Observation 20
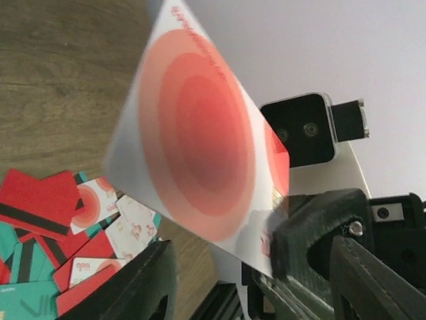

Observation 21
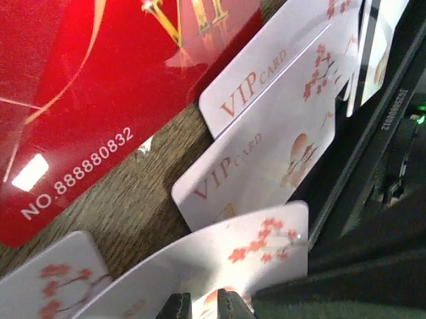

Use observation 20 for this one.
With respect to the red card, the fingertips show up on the right side of the frame.
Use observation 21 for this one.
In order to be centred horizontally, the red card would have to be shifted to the right.
